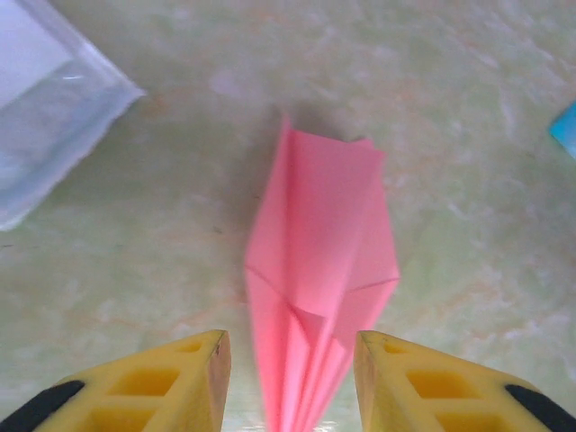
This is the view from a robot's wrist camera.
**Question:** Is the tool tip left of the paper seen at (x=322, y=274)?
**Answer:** yep

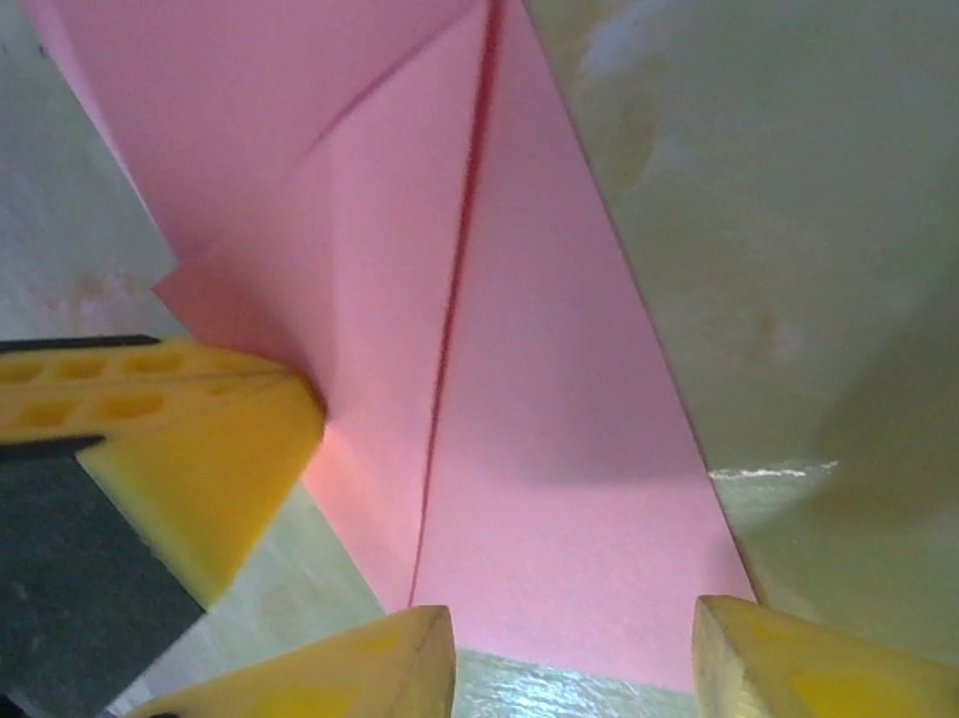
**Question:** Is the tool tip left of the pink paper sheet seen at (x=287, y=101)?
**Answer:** nope

